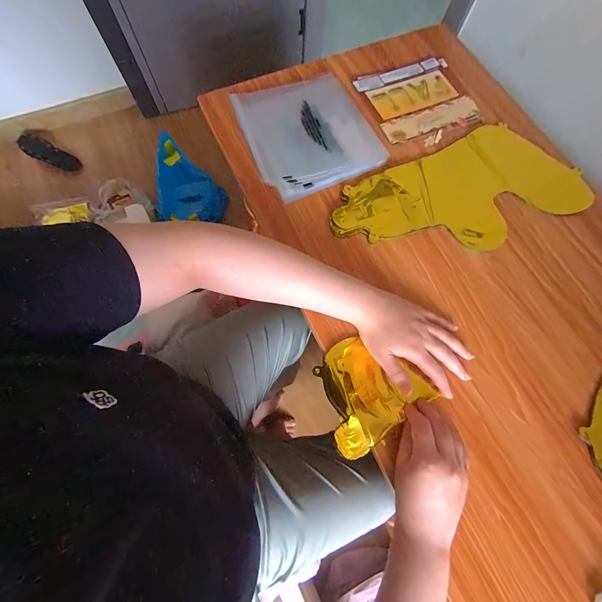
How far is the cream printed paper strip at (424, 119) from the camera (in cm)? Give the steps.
Edges: (386, 136), (476, 105)
Real size ≈ 17.4 cm
Size in the image = √((476 − 386)² + (136 − 105)²) = 95 px
Focal length ≈ 280 px
Distance from the camera = focal length × real size ÷ size in the image = 280 × 17.4 ÷ 95 = 51.3 cm
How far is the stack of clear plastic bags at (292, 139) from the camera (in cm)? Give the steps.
Edges: (257, 169), (370, 125)
Real size ≈ 20.9 cm
Size in the image = √((370 − 257)² + (169 − 125)²) = 121 px
Distance from the camera = focal length × real size ÷ size in the image = 280 × 20.9 ÷ 121 = 48.4 cm
